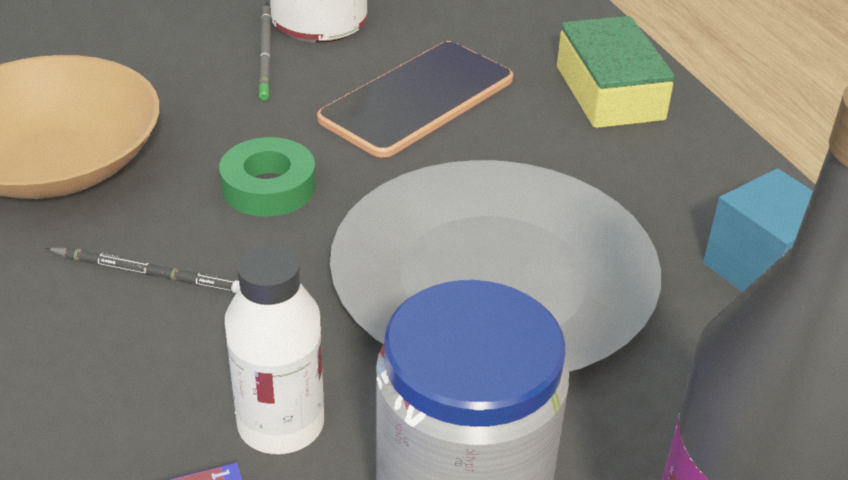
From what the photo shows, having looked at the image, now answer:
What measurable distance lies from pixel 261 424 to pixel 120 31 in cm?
46.8

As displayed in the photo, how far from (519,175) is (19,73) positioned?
14.58 inches

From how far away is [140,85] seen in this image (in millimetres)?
819

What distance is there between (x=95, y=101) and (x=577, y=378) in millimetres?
414

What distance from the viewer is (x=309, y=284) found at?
2.356 ft

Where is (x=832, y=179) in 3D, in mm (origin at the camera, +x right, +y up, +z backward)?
(126, 19, -353)

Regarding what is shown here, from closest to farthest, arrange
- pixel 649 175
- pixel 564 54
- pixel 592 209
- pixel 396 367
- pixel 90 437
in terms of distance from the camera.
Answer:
pixel 396 367
pixel 90 437
pixel 592 209
pixel 649 175
pixel 564 54

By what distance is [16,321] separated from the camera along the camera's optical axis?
68.6 cm

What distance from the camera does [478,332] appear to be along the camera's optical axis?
0.498 meters

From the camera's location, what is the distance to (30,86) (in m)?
0.837

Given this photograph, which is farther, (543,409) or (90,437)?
(90,437)

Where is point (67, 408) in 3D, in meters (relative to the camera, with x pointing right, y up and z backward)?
(-0.197, -0.093, -0.635)

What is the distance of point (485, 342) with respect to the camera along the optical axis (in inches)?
19.44

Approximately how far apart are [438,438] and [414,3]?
593 mm

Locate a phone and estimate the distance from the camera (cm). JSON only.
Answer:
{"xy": [414, 98], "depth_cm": 86.7}

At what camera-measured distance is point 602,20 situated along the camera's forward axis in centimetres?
90.0

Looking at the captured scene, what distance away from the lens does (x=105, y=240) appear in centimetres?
74.5

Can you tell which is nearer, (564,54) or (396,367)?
(396,367)
